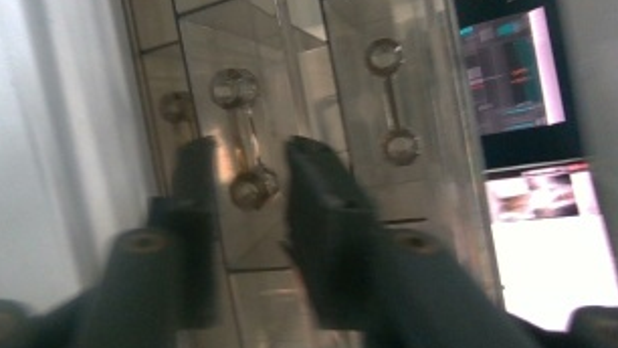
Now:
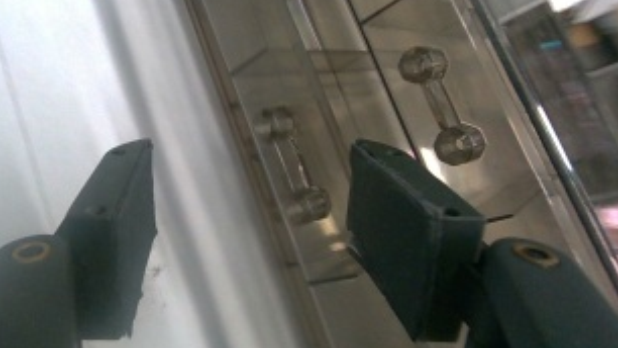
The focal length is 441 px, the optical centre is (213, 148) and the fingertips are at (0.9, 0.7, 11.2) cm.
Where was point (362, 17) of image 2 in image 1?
out of view
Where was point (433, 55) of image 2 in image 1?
[402, 51]
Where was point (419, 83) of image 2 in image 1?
[381, 77]
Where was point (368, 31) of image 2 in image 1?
[328, 7]
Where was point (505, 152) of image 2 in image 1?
[442, 160]
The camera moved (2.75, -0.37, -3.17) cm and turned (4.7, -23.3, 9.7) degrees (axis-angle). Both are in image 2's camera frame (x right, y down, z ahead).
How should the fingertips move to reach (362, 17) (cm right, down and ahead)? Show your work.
Same point in image 1: out of view, so can't triangulate
Depth by eye ≈ 14.4 cm
Right of the camera = (x − centre x) × depth ÷ focal length = (362 − 213) × 14.4 ÷ 441 = 4.9 cm
Down from the camera = (y − centre y) × depth ÷ focal length = (17 − 148) × 14.4 ÷ 441 = -4.3 cm
From the fingertips = (right, down, depth) − fingertips = (4.9, -4.3, 14.4) − (0.9, 0.7, 11.2) = (4.0, -5.0, 3.2) cm
Between the fingers? no
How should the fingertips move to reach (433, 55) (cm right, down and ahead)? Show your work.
Same point in image 1: (402, 51)
Lens distortion: small
Without the rotation = (402, 51) rotated by (-4.7, 23.3, -9.7) degrees = (643, 7)
Disparity in x = 643 − 433 = 210 px
Pixels from centre = 643 − 213 = 430 px
Depth = (focal length × move right − pixels from centre × move ahead) ÷ disparity = (441 × 2.75 − 430 × (-3.17)) ÷ 210 = (1212.75 − (-1363.1)) ÷ 210 = 2575.85 ÷ 210 = 12.3 cm
Right of the camera = (x − centre x) × depth ÷ focal length = (433 − 213) × 12.3 ÷ 441 = 6.1 cm
Down from the camera = (y − centre y) × depth ÷ focal length = (55 − 148) × 12.3 ÷ 441 = -2.6 cm
From the fingertips = (right, down, depth) − fingertips = (6.1, -2.6, 12.3) − (0.9, 0.7, 11.2) = (5.2, -3.3, 1.1) cm
Between the fingers? no
